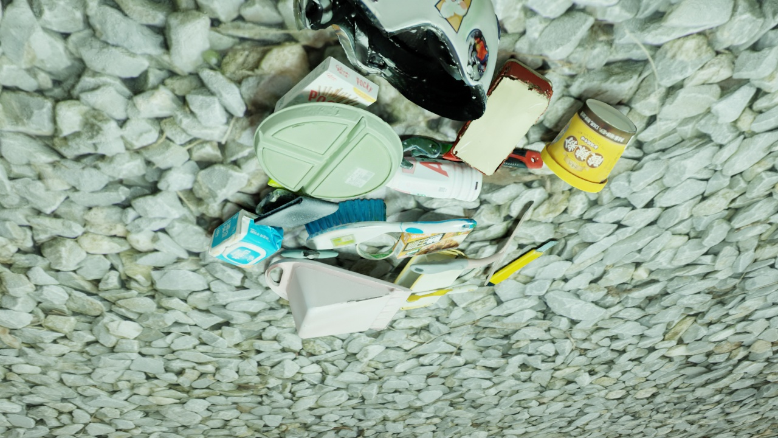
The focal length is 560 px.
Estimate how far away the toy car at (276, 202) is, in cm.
98.4
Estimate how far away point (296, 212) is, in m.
0.96
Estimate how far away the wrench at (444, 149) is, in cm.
95.0
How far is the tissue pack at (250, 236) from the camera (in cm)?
103.1
